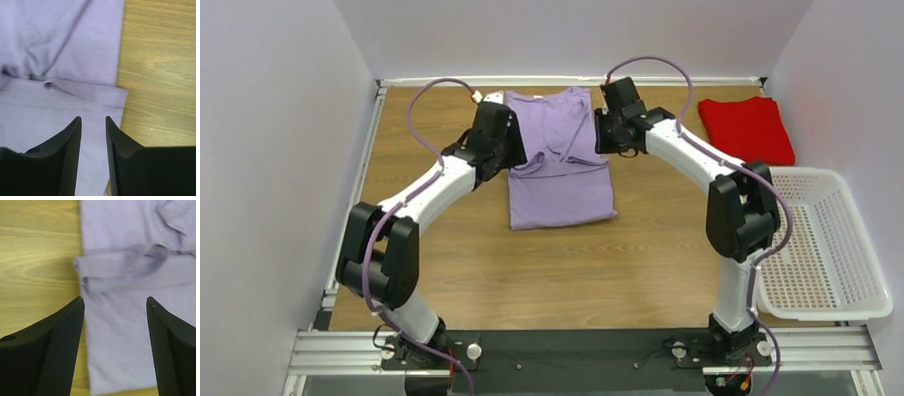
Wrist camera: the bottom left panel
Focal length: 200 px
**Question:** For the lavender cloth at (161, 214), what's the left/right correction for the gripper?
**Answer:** About 6.0 centimetres to the right, I think.

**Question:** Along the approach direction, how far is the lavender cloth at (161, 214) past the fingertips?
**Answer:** About 15.5 centimetres, forward only.

